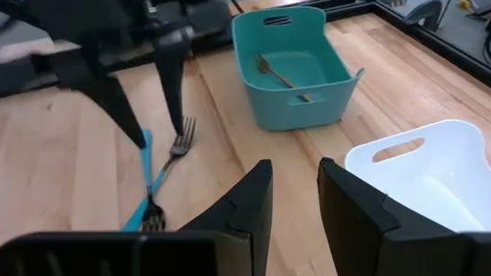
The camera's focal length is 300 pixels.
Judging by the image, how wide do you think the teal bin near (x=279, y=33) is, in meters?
0.155 meters.
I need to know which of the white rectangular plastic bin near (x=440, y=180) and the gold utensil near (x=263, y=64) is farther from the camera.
The gold utensil.
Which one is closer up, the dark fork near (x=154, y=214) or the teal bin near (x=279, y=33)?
The dark fork.
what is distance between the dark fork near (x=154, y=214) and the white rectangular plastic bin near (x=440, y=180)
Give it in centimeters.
30.2 centimeters.
